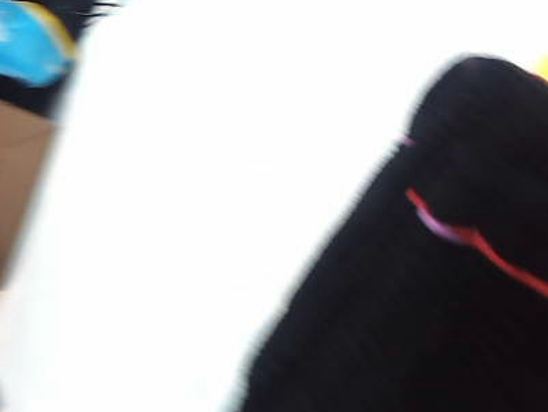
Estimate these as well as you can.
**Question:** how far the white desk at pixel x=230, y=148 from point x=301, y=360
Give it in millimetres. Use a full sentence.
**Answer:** The white desk at pixel x=230, y=148 and point x=301, y=360 sit about 214 mm from each other.

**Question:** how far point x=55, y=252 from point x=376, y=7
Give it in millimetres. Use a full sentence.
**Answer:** Point x=55, y=252 and point x=376, y=7 sit about 348 mm from each other.

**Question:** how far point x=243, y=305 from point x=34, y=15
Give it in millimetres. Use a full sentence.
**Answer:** Point x=243, y=305 and point x=34, y=15 sit about 420 mm from each other.

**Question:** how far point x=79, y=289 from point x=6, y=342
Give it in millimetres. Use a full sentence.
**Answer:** Point x=79, y=289 and point x=6, y=342 sit about 131 mm from each other.

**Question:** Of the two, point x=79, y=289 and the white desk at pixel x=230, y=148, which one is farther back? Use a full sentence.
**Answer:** Looking at point x=79, y=289 and the white desk at pixel x=230, y=148, the one further back is point x=79, y=289.

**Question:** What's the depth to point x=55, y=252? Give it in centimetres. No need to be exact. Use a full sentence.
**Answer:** From where the picture was taken, point x=55, y=252 is about 53 cm away.

